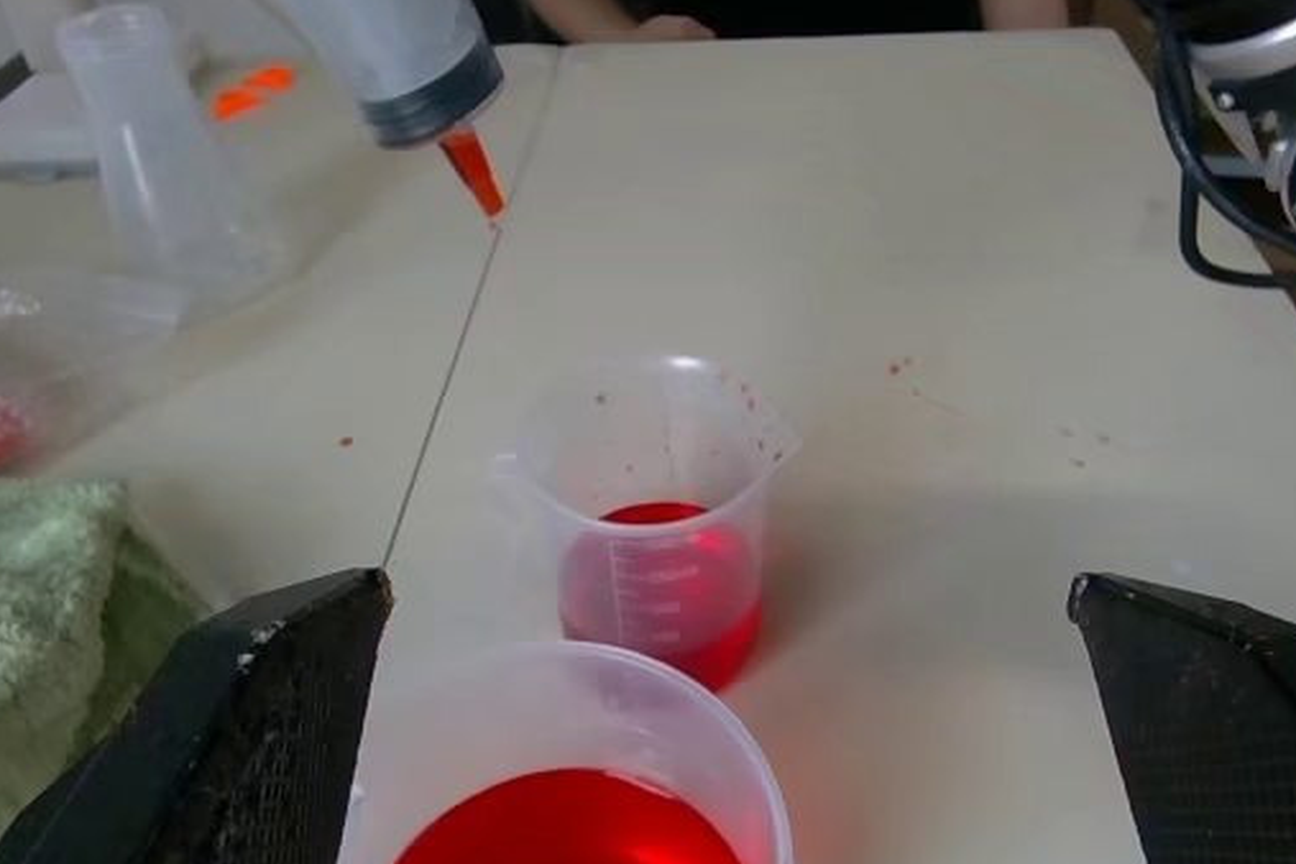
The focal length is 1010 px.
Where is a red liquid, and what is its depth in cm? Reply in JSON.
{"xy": [681, 609], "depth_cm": 29.8}
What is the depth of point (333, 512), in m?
0.400
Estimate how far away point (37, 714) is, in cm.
28.6
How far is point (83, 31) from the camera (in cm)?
45.3
